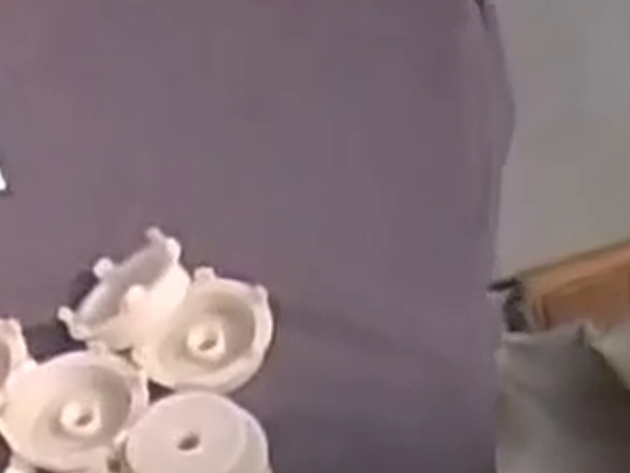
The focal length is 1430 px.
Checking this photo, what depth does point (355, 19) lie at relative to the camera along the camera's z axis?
738 millimetres

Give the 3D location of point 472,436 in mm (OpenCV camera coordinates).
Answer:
(61, 78, 550)

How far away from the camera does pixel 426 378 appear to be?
56.8 cm

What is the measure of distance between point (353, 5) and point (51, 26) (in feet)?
0.509

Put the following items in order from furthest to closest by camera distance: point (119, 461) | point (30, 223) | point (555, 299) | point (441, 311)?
point (555, 299), point (30, 223), point (441, 311), point (119, 461)

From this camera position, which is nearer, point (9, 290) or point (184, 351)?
point (184, 351)

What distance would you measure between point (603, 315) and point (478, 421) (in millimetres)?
462

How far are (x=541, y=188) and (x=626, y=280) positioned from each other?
733 mm

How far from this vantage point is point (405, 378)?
1.865 feet

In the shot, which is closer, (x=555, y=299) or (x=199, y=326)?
(x=199, y=326)

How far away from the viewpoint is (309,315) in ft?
1.885

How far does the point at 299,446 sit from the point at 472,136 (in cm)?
27.3

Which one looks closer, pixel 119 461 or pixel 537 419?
pixel 119 461

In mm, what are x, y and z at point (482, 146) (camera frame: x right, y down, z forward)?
(90, -48, 766)

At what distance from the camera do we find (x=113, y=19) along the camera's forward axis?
0.743 m

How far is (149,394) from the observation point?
0.552m

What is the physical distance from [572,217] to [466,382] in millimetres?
1174

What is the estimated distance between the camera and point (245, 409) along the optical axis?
0.543 m

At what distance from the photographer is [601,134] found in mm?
1736

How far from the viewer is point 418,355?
1.884ft

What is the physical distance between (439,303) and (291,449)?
0.103 m

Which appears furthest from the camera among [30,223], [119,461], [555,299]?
[555,299]

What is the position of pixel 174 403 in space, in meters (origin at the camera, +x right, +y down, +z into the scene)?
(-0.052, 0.062, 0.537)
